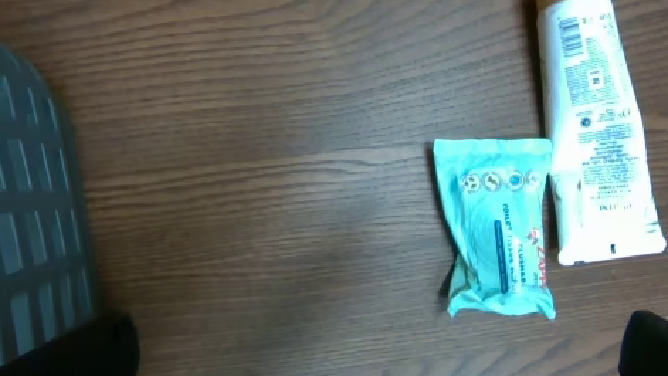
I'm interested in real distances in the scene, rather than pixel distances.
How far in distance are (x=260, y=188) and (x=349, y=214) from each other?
0.067 m

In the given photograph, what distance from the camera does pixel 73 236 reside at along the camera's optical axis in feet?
0.971

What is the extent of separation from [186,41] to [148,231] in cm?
13.6

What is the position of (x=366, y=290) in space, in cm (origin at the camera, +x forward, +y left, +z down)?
(33.7, -2.4, 7.4)

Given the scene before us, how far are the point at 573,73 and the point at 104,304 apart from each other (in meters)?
0.362

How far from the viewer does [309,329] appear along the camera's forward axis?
33.6 centimetres

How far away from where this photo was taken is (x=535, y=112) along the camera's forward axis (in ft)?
1.113

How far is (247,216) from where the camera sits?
0.333m

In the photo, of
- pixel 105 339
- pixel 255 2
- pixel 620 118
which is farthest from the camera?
pixel 255 2

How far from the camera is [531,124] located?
33.9 centimetres

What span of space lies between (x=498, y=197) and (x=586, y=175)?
0.064m

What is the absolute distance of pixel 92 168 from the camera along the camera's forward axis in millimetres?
330

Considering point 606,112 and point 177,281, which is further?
point 177,281

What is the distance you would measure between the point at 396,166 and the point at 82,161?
0.715 feet

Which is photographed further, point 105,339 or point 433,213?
point 433,213

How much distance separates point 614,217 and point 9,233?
0.353 metres

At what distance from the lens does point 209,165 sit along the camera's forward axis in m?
0.332

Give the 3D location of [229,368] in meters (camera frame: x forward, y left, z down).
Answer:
(0.334, 0.073, 0.127)

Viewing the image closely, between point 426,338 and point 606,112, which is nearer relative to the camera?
point 606,112

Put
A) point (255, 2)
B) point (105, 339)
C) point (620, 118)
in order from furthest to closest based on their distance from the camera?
point (255, 2)
point (620, 118)
point (105, 339)

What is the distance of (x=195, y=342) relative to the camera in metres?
0.334

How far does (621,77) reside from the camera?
29.5cm

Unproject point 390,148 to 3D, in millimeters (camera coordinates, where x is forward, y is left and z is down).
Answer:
(336, -42, -29)
